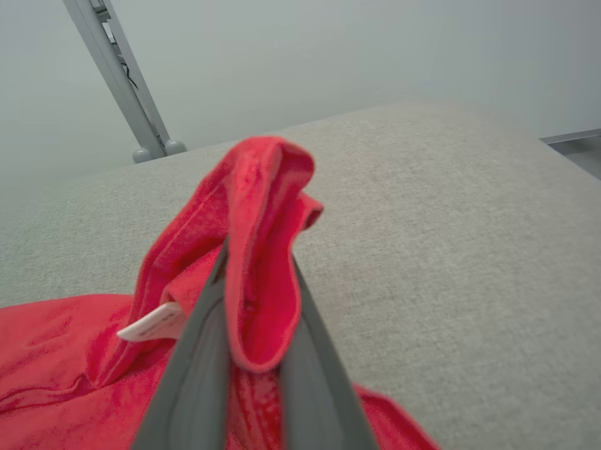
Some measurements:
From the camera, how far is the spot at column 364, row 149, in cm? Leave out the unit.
28.3
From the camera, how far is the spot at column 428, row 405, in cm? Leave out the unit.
13.8
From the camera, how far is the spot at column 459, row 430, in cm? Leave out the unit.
13.1
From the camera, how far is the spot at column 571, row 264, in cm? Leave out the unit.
18.1
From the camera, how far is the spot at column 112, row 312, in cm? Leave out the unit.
16.6
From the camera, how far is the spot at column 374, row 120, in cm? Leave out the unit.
32.4
